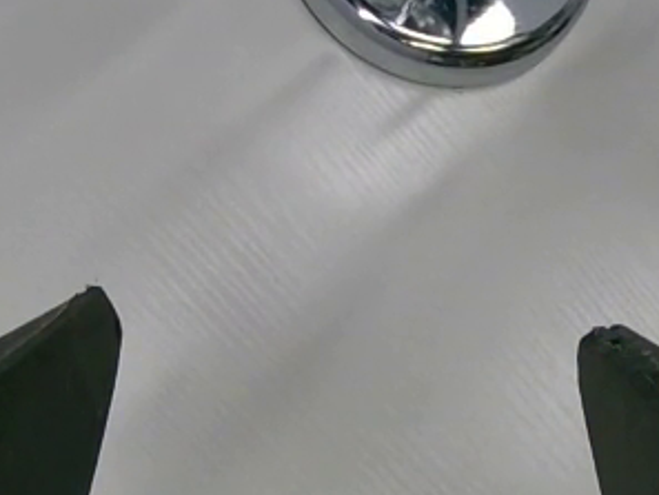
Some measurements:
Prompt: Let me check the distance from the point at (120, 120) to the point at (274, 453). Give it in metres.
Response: 0.146 metres.

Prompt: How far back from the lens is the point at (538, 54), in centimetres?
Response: 38.1 centimetres.

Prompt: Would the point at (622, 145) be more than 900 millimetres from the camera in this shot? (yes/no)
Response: No.

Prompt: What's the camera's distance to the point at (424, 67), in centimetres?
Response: 37.0 centimetres.

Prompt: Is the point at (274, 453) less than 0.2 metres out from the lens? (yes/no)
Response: No.

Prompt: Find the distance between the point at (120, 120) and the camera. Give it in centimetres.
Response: 35.4 centimetres.

